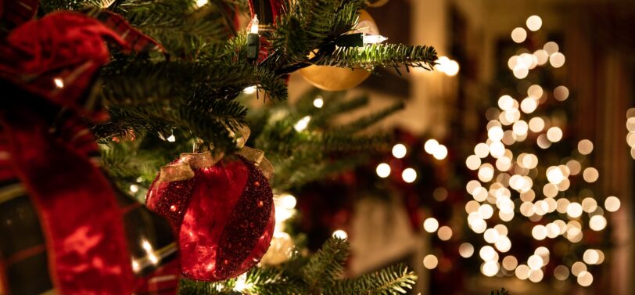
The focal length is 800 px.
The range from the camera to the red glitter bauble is 600mm.
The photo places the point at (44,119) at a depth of 490mm.
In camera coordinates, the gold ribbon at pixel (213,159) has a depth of 601mm.
